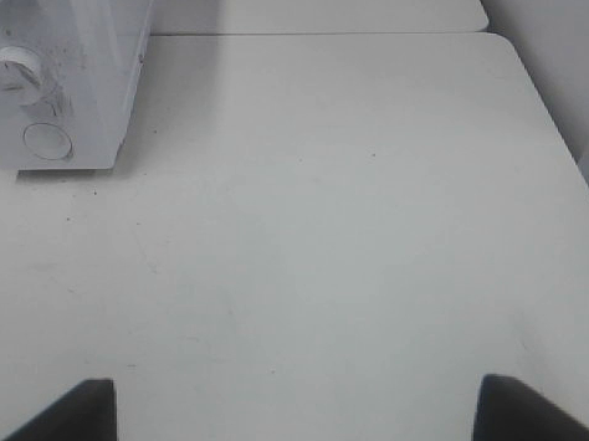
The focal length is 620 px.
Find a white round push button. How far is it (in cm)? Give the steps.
Position in the image: (49, 140)
Endpoints: (24, 141), (70, 141)
Apparent size = 70 - 24 = 46 px
Actual size ≈ 3.6 cm
Distance from the camera = focal length * actual size / apparent size = 620 * 3.6 / 46 = 48.5 cm
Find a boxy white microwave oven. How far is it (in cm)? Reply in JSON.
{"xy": [26, 72], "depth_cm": 42.9}
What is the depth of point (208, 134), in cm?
57.6
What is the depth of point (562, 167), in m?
0.553
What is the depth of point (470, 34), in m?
0.703
